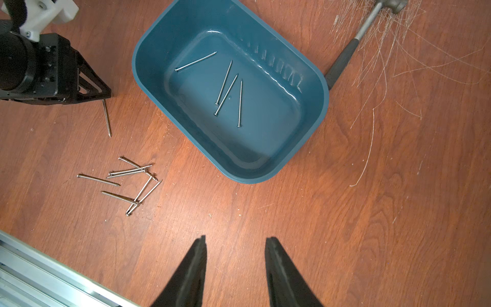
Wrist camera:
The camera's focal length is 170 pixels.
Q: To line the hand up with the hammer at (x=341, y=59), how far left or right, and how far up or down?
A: right 15.0 centimeters; up 8.9 centimeters
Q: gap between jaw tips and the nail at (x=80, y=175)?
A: 32.2 centimeters
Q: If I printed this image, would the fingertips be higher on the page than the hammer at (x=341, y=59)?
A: no
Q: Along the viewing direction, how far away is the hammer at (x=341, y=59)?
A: 25.6 centimeters
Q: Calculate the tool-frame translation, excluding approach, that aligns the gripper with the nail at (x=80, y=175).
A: left 26.3 centimeters; down 7.1 centimeters
